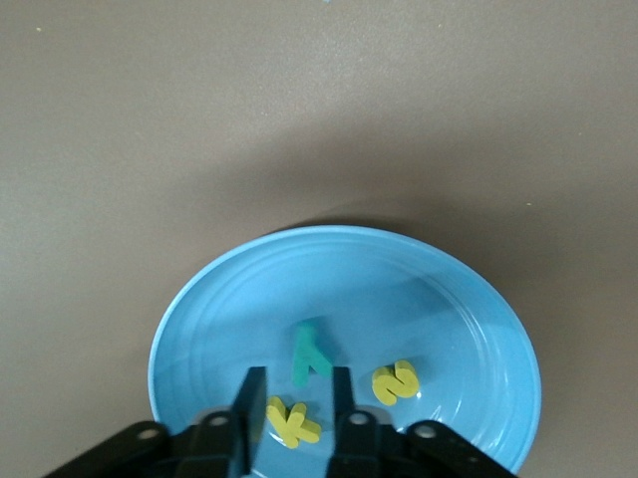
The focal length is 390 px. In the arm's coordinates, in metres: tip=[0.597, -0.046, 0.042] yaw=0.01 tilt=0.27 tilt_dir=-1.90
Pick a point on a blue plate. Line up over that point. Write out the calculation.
Blue plate: pixel (386, 298)
Going straight down, the gripper lands at: (309, 334)
Gap right in the image ≈ 0.039 m
Gap up in the image ≈ 0.022 m
Image right, in the arm's axes = (cos(yaw), sin(yaw)) = (cos(0.01), sin(0.01)) = (1.000, 0.010)
Image up, in the arm's axes = (-sin(yaw), cos(yaw)) = (-0.010, 1.000)
Move = gap right × image right + gap up × image up = 0.039 × (1.000, 0.010) + 0.022 × (-0.010, 1.000) = (0.039, 0.022) m
Goal = tip + move = (0.597, -0.046) + (0.039, 0.022) = (0.636, -0.024) m
Length of the move = √(0.039² + 0.022²) = 0.045 m
Lined up to begin with (within 0.02 m)? 0.045 ≥ 0.02, so no
